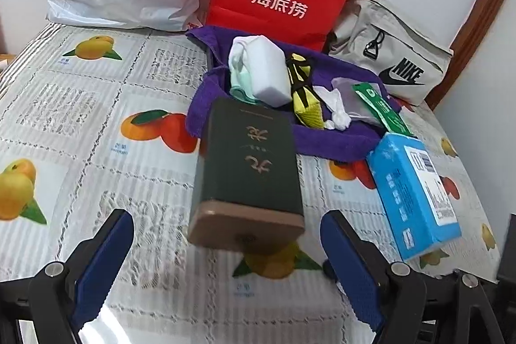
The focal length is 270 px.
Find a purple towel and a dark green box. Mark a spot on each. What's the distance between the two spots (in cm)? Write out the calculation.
Purple towel: at (320, 138), depth ≈ 30.0 cm
Dark green box: at (247, 164), depth ≈ 20.3 cm
Gap in the image plane ≈ 9.4 cm
Depth gap = 30.0 - 20.3 = 9.7 cm
Distance = sqrt(gap in the image plane^2 + depth gap^2) = sqrt(9.4^2 + 9.7^2) = 13.5 cm
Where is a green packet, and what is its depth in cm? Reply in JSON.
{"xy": [378, 106], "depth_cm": 39.0}
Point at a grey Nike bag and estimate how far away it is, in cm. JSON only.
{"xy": [391, 53], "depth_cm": 46.2}
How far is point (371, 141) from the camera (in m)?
0.322
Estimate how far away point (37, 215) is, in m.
0.180
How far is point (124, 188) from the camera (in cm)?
22.6
